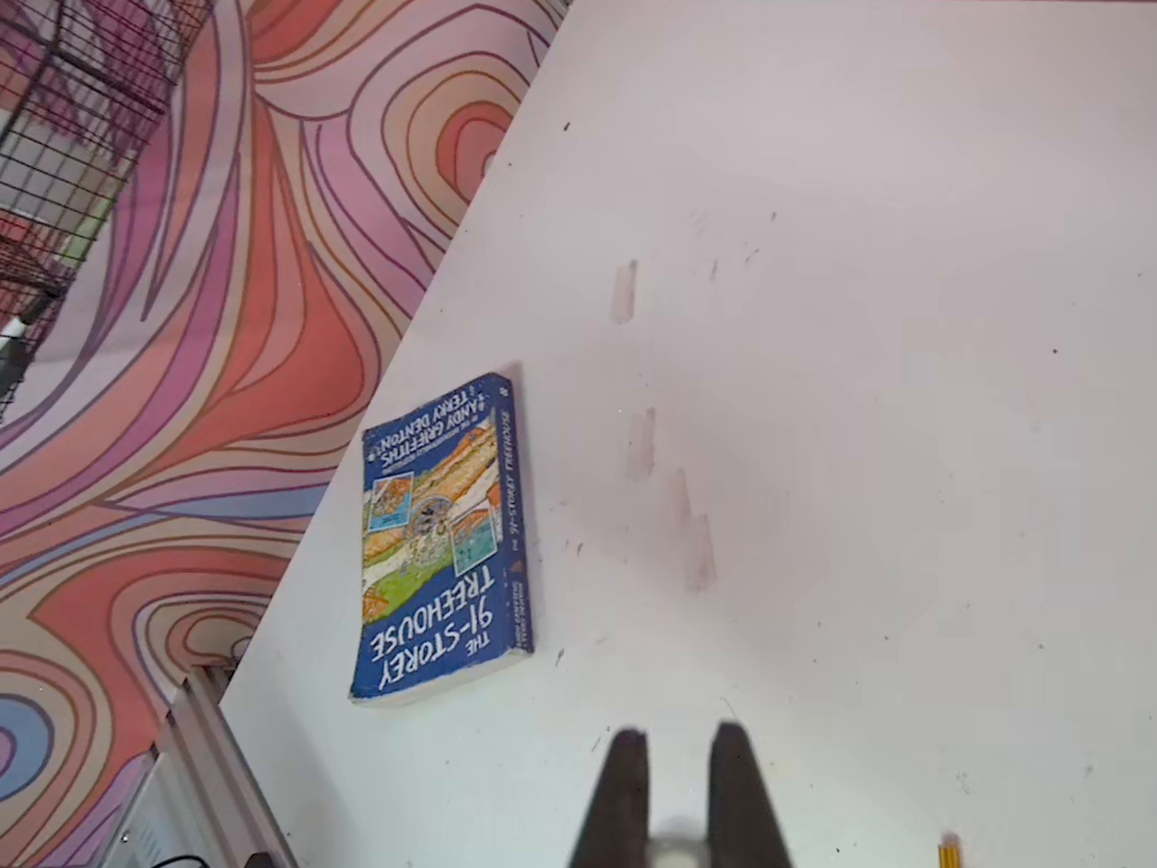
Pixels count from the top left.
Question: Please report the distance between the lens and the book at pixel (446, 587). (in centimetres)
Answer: Roughly 52.2cm from the viewpoint.

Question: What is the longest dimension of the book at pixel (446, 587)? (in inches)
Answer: Around 7.7in long.

